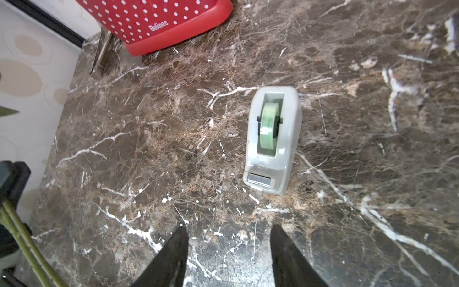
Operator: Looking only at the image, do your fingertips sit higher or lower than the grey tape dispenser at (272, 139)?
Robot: lower
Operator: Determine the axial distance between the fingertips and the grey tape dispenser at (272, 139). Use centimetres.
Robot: 9.4cm
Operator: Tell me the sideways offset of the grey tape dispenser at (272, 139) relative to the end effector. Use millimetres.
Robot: 46mm to the right
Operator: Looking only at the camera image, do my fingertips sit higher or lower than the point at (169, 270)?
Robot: higher
